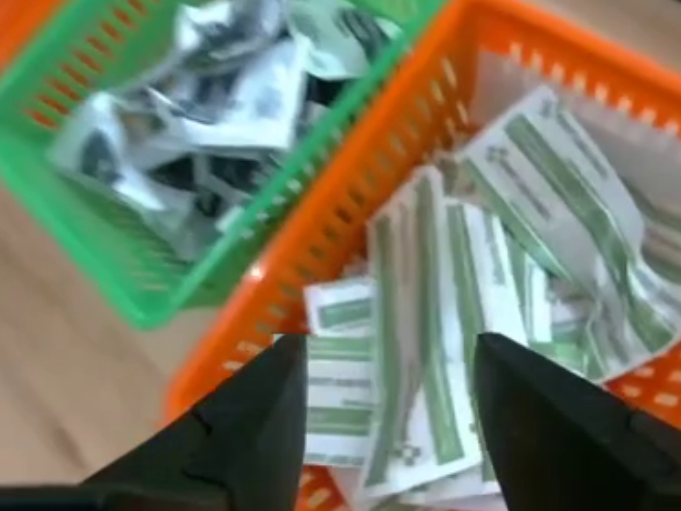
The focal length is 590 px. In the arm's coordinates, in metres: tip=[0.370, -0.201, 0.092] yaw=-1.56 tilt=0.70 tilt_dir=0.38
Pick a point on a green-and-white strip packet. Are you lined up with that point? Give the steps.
Green-and-white strip packet: pixel (342, 400)
Going straight down, the gripper lands at: (434, 374)
Gap right in the picture ≈ -0.025 m
Gap up in the picture ≈ -0.006 m
Picture right, in the arm's axes = (cos(yaw), sin(yaw)) = (cos(-1.56), sin(-1.56)) = (0.011, -1.000)
Picture up, in the arm's axes = (-sin(yaw), cos(yaw)) = (1.000, 0.011)
Move = gap right × picture right + gap up × picture up = -0.025 × (0.011, -1.000) + (-0.006) × (1.000, 0.011) = (-0.006, 0.025) m
Goal = tip + move = (0.370, -0.201) + (-0.006, 0.025) = (0.364, -0.176) m
Distance to move = √((-0.006)² + 0.025²) = 0.026 m
Lined up (within 0.02 m)? 0.026 ≥ 0.02, so no
